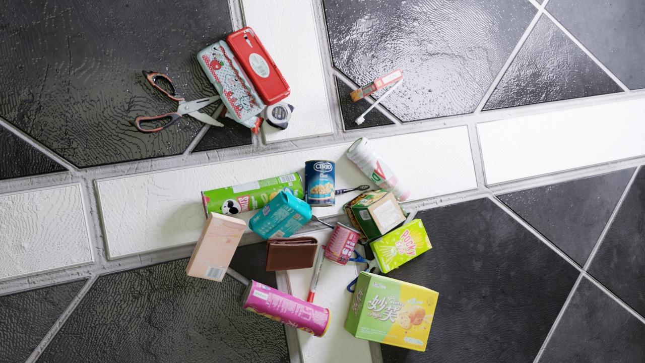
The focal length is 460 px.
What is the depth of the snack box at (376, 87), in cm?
114.4
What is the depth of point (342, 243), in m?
1.111
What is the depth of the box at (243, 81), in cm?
110.2
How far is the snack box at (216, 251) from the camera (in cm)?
105.9
